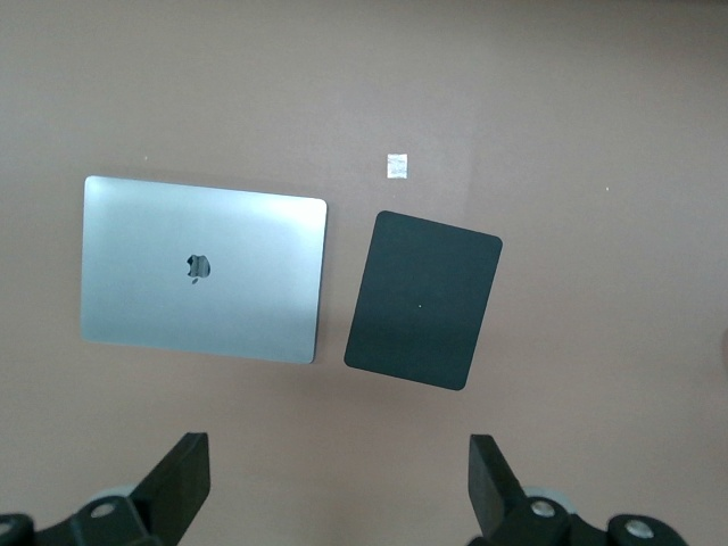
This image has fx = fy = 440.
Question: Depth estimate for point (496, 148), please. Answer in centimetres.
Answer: About 54.2 cm.

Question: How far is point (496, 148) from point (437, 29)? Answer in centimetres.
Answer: About 15.9 cm, straight-line.

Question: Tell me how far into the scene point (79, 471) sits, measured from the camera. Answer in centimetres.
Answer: Somewhere near 59.3 cm.

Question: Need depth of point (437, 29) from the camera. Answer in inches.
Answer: 20.7 in or so.

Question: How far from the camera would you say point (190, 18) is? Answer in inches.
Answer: It's about 20.7 in away.

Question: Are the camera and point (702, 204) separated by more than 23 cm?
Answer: yes

